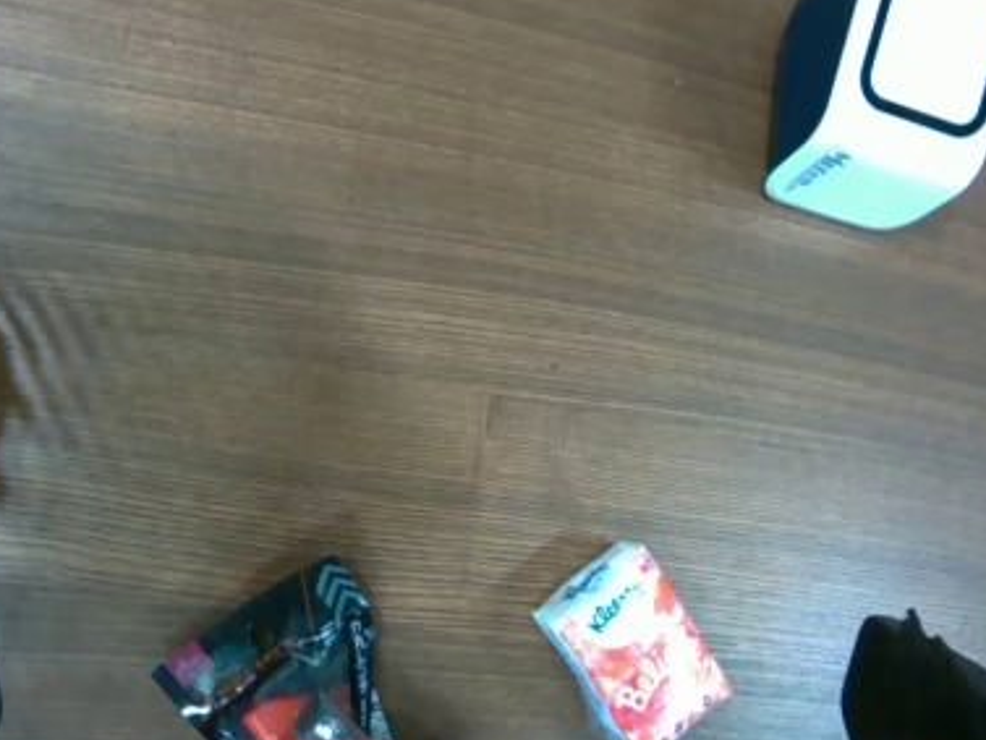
distance from fingertips to the packet near (618,626) (millimeters): 262
